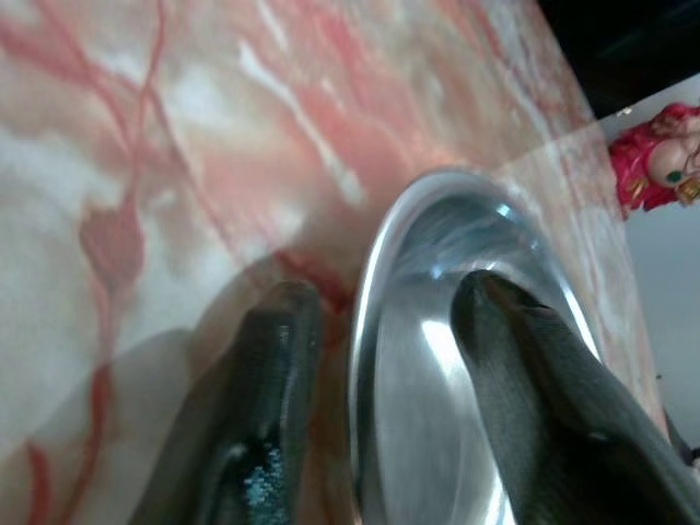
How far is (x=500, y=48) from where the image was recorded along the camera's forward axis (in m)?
0.42

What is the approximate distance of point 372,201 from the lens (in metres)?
0.18

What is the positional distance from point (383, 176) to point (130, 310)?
4.98 inches

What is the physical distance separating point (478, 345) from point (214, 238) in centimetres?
7.4

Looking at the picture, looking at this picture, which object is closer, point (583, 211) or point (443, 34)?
point (443, 34)

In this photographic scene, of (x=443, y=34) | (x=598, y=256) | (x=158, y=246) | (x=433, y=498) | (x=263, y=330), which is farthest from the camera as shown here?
(x=598, y=256)

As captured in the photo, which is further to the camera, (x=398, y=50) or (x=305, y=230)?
(x=398, y=50)

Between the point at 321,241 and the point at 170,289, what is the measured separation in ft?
0.19

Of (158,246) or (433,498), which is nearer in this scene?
(158,246)

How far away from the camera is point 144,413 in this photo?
0.310ft

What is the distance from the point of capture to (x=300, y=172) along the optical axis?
0.513ft

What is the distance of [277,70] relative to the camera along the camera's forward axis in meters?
0.17

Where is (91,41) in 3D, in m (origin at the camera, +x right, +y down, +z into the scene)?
(-0.068, -0.057, 0.113)

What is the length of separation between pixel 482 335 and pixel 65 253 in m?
0.09

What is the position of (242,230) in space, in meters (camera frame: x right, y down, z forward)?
(-0.033, -0.010, 0.129)

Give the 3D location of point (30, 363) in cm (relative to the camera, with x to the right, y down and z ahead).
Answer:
(-6.0, 1.8, 8.2)

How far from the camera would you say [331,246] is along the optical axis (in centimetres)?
15.7

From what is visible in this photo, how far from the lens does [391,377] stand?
0.14 meters

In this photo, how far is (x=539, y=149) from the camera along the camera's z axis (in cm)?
43.0

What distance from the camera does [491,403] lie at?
87mm

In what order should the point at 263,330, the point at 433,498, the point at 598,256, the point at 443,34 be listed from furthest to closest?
the point at 598,256 → the point at 443,34 → the point at 433,498 → the point at 263,330

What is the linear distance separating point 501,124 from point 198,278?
1.029 ft

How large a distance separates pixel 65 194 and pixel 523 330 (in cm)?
9.9
